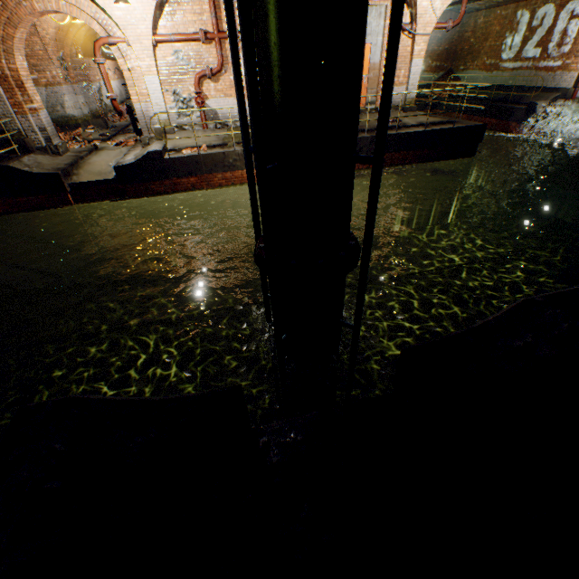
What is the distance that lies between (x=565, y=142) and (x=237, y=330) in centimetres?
1718

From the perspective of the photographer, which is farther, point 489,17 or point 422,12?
point 489,17

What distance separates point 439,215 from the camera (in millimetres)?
14039

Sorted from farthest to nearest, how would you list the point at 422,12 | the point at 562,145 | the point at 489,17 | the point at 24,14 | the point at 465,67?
the point at 465,67
the point at 489,17
the point at 562,145
the point at 422,12
the point at 24,14

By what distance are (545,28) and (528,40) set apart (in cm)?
87

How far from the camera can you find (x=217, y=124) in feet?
38.0

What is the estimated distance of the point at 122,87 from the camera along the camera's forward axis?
23359 mm

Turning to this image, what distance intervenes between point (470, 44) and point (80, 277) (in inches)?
1074

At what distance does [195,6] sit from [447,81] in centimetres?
1727

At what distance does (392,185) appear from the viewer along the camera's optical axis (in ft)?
41.1

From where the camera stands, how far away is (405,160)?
12.0 metres

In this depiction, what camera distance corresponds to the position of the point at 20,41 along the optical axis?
30.8 ft

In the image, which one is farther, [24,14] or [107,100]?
[107,100]

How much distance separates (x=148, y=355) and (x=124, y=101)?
22228 mm

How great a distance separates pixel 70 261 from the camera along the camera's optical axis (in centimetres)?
1127

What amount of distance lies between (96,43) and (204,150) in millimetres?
4525

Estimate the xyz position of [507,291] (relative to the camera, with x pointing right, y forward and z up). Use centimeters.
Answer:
(878, 1169, -9)

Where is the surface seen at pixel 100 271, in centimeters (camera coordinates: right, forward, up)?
(-769, 1180, 72)

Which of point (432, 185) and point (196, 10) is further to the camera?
point (432, 185)

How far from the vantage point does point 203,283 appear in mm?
12164

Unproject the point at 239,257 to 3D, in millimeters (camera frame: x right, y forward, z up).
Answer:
(-2205, 12711, 1410)

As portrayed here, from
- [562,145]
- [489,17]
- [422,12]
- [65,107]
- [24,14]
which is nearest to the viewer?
[24,14]

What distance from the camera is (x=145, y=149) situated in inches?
433
